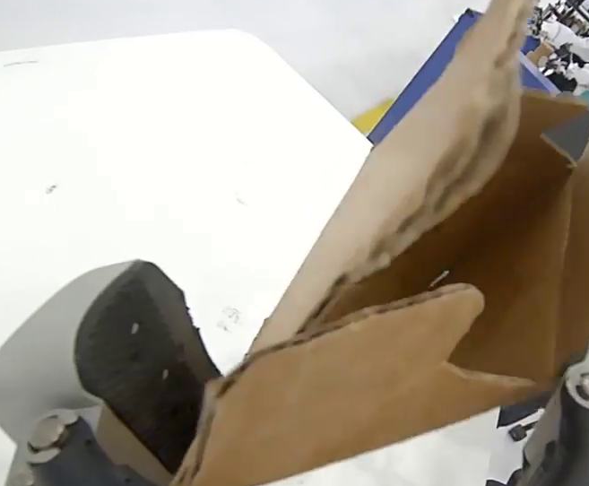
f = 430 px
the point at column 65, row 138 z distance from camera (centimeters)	39.4
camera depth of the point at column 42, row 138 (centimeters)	38.2
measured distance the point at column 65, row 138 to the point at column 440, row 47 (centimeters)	123.3
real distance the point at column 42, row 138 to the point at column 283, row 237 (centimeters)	22.0
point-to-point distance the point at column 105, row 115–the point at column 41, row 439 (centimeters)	40.7
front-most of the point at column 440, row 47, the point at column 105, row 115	point at column 105, row 115
